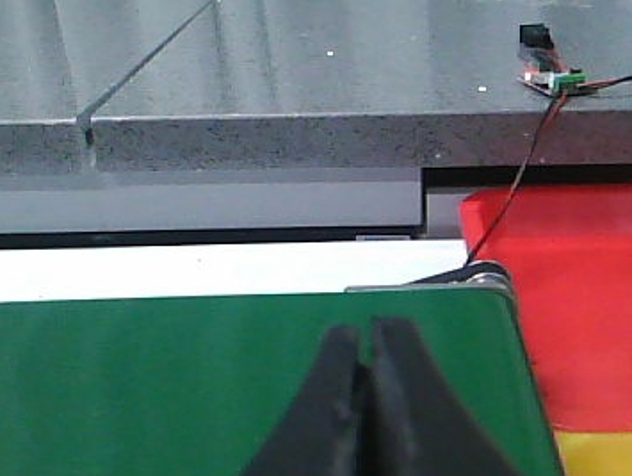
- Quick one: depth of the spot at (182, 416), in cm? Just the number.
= 33.2
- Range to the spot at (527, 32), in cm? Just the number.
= 70.7
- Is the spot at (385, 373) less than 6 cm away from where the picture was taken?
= no
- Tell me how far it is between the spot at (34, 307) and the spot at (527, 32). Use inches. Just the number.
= 18.5
